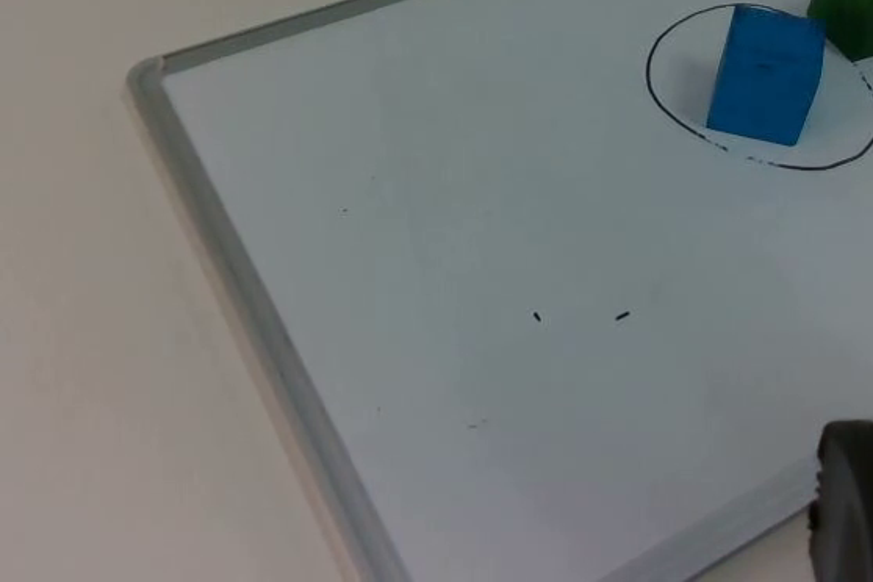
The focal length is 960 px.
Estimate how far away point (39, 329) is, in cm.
44.1
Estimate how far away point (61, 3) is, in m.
0.593
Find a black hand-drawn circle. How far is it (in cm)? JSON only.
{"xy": [679, 121], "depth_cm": 54.2}
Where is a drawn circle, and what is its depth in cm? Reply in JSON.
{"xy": [842, 129], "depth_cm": 54.1}
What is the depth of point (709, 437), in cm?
41.5
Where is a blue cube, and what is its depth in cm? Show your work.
Position in the image: (773, 53)
Endpoints: (755, 138), (783, 13)
Span in the image = sqrt((783 - 755)^2 + (138 - 13)^2) = 128 px
Real span: about 6.8 cm
Distance from the camera = focal length * real span / span in the image = 960 * 6.8 / 128 = 51.0 cm
